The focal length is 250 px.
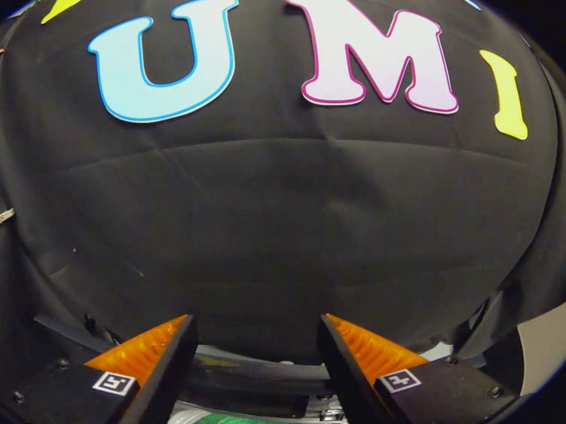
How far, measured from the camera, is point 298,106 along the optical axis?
1.301 ft

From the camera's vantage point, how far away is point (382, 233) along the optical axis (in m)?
0.52

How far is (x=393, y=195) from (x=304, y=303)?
37.9cm

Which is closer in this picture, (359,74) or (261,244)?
(359,74)

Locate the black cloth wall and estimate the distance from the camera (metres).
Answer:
[252,211], 0.484 metres

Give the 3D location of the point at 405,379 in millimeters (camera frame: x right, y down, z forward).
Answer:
(49, 70, 63)

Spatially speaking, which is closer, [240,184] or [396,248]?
[240,184]

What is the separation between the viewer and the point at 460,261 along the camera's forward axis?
0.57 meters

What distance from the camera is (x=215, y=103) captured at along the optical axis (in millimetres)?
384

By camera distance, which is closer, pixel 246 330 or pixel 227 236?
pixel 227 236

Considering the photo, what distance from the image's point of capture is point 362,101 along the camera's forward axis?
394mm

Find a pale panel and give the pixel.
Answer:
(561, 331)

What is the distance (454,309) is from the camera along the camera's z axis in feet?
2.24

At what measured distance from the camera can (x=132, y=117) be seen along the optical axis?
377 millimetres

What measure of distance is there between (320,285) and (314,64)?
553mm

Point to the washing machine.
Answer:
(252, 399)

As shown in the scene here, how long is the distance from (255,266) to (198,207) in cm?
20.2

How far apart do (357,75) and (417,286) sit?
2.036 ft

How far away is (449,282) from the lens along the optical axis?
1.997 feet

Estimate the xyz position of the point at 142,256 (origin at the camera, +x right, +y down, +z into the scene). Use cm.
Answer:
(-34.1, 12.0, 52.2)
